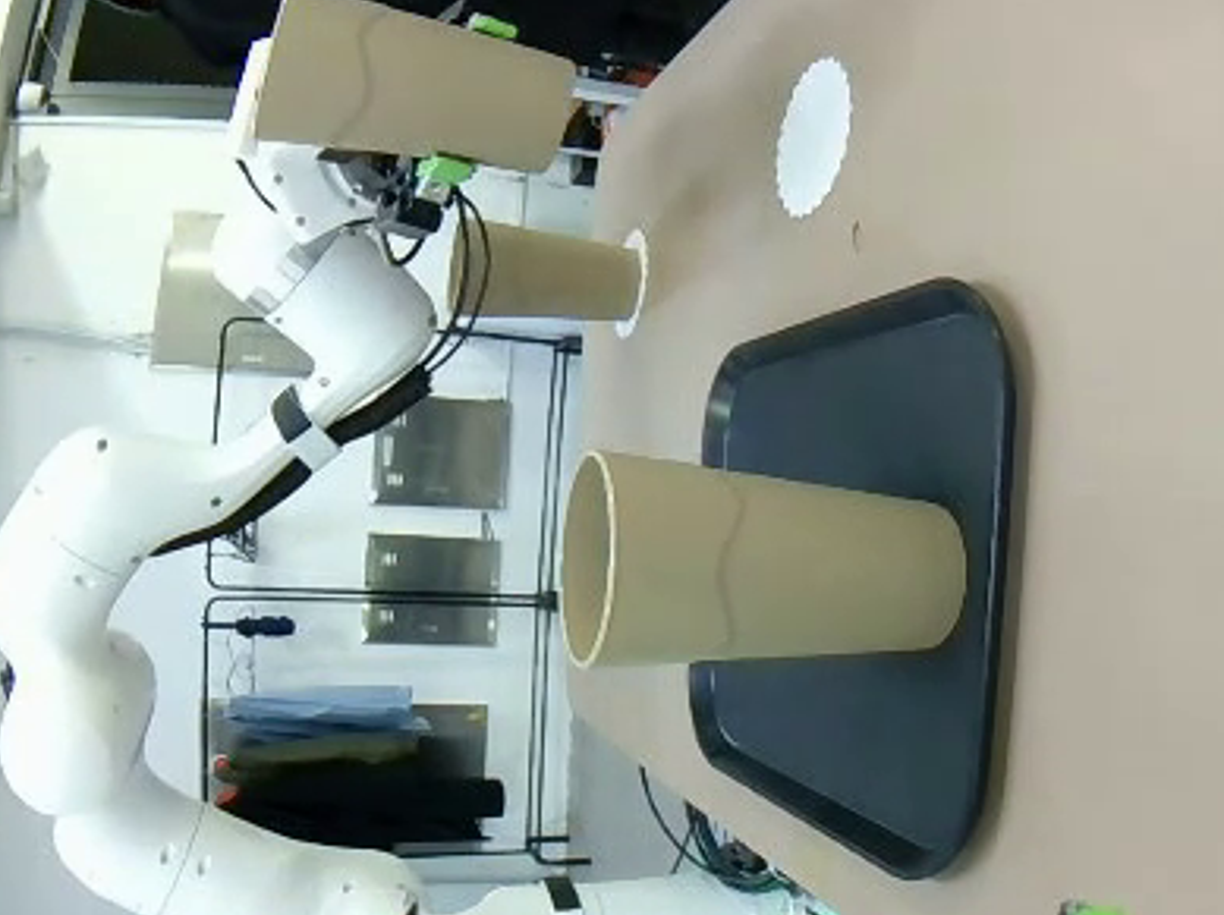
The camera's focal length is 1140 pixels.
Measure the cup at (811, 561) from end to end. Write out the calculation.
Physical size ≈ 17.0 cm
Endpoints: (564, 561), (964, 561)
Apparent size = 964 − 564 = 400 px
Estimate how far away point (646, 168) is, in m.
0.95
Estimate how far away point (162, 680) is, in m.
3.82
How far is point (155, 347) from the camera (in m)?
3.83
